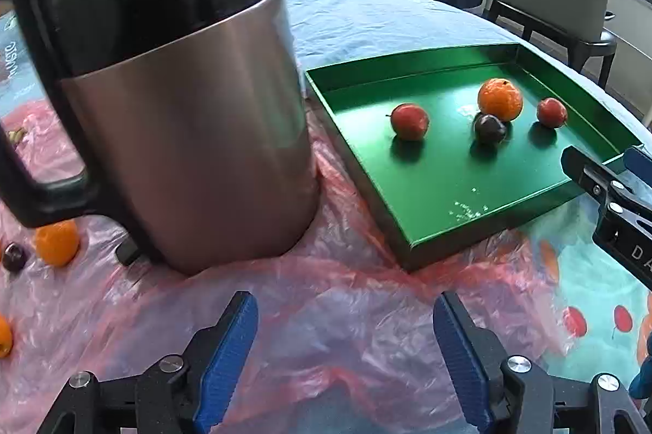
### The small red fruit at pixel (408, 119): how wide? I need it in millimetres. Leave out the unit.
32

### Camera distance of the green tray at pixel (442, 193)? I need it in millimetres. Leave out the unit.
245

### What distance is the orange at pixel (499, 98) from the camera at? I need it in millimetres. Leave out the unit.
273

